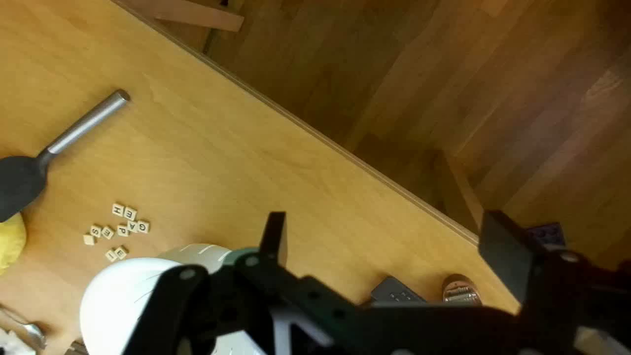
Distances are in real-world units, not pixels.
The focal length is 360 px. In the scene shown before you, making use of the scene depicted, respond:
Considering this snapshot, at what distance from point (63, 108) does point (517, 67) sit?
1155 millimetres

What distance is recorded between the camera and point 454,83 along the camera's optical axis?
1.15 metres

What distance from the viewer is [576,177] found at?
1.17m

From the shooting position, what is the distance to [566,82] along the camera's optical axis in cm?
108.1

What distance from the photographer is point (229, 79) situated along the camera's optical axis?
1.626 ft

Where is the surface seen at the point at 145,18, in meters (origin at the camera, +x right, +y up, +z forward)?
(-0.238, 0.222, 0.499)

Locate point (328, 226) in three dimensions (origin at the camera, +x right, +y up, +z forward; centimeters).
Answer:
(1.5, -6.9, 53.6)

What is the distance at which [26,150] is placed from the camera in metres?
0.61

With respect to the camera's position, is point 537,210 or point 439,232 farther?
point 537,210

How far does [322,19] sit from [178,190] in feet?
2.74

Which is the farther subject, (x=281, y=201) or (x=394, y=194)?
(x=281, y=201)

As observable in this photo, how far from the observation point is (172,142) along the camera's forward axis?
547 millimetres

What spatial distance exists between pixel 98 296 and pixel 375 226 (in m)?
0.36

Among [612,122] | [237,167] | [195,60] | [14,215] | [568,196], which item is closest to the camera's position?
[195,60]

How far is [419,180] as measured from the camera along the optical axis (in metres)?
1.30

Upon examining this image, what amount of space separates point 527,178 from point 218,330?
4.317 feet

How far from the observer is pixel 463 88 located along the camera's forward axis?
1.15 meters

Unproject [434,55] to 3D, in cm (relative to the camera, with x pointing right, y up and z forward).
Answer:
(36.5, 38.9, 113.3)

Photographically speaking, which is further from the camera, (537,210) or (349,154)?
(537,210)

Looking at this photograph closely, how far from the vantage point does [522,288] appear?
0.13 metres

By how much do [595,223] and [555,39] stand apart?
0.62 m

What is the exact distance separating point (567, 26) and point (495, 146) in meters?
0.39

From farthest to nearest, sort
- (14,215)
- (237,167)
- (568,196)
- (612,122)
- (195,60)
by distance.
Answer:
(568,196) → (612,122) → (14,215) → (237,167) → (195,60)
